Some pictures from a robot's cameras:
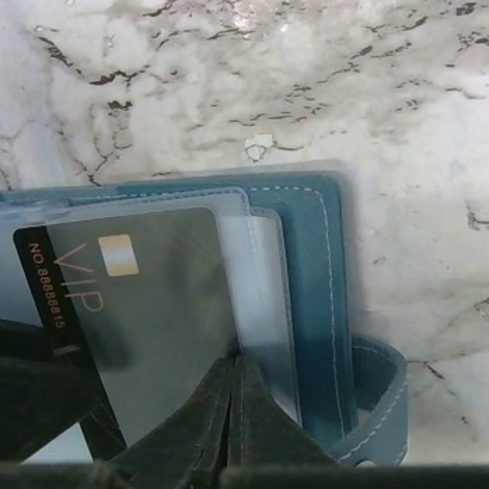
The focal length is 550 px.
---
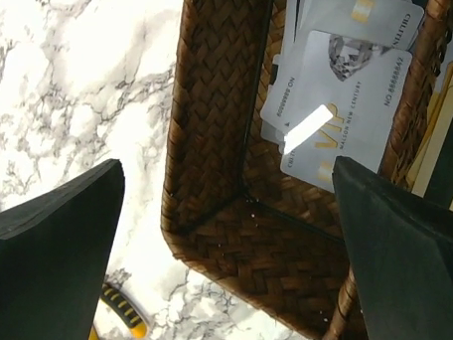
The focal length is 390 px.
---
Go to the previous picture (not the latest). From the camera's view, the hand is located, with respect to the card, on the right.
